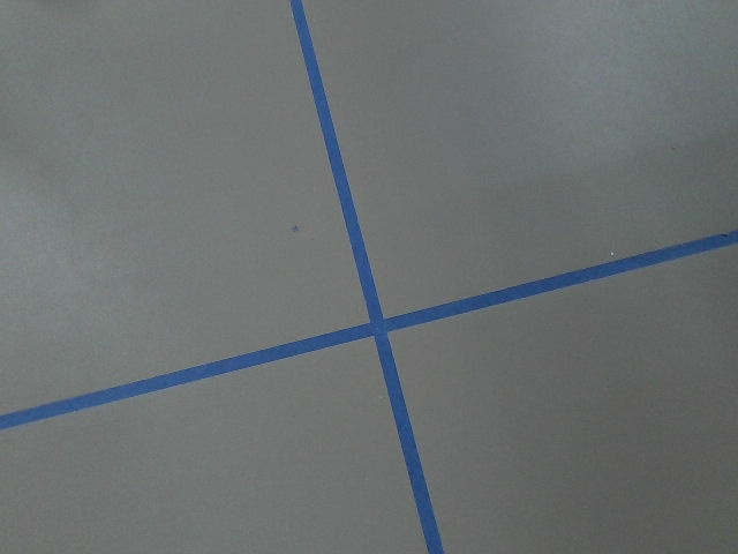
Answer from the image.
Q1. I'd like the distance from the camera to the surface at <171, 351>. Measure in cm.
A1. Depth: 39.8 centimeters.

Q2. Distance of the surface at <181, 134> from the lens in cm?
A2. The camera is 44.3 centimeters from the surface at <181, 134>.

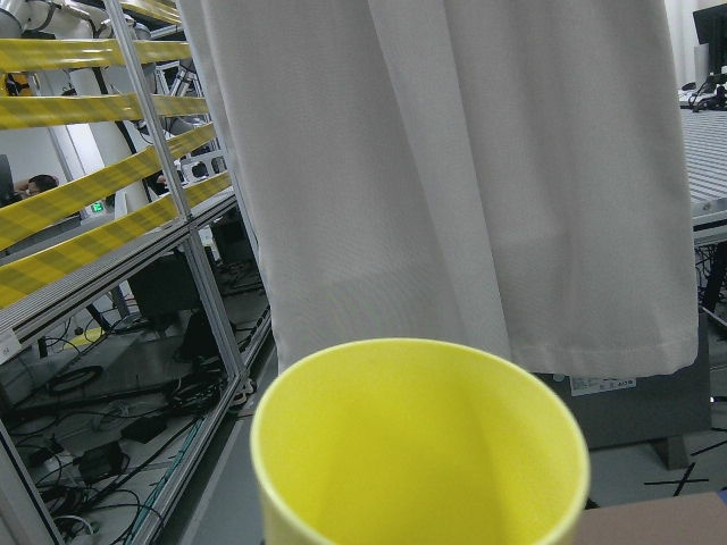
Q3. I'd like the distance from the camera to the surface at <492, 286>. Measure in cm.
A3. Depth: 77.9 centimeters.

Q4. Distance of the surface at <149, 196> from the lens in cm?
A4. The camera is 203.4 centimeters from the surface at <149, 196>.

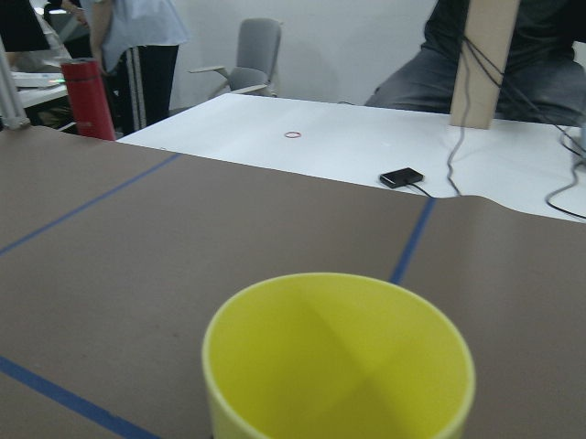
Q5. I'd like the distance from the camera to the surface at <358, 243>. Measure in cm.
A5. Depth: 45.6 centimeters.

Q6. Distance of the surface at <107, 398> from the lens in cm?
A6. The camera is 30.5 centimeters from the surface at <107, 398>.

